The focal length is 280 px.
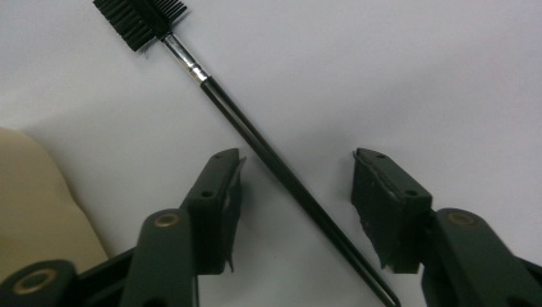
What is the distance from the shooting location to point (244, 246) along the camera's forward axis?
0.11 metres

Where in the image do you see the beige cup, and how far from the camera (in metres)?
(38, 205), 0.082 metres

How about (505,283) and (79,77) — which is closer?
(505,283)

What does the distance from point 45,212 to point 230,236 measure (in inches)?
2.26

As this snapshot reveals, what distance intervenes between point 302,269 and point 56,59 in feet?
0.40

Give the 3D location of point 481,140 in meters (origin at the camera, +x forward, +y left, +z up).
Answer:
(0.108, -0.083, 0.005)

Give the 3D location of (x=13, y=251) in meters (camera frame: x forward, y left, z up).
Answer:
(0.069, 0.064, -0.025)

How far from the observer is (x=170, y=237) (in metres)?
0.06

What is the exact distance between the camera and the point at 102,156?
0.10 metres

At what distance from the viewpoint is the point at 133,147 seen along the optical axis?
0.345 ft

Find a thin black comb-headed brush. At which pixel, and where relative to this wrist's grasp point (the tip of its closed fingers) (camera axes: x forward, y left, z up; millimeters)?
(256,137), offset (-7, 16, 13)

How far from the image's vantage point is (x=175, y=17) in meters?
0.10

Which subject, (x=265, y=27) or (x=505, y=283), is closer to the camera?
(x=505, y=283)

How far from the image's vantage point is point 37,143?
0.320 feet

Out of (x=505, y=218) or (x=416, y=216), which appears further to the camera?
(x=505, y=218)

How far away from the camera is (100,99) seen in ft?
0.34

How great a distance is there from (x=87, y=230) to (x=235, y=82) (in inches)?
2.96

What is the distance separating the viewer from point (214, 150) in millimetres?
106
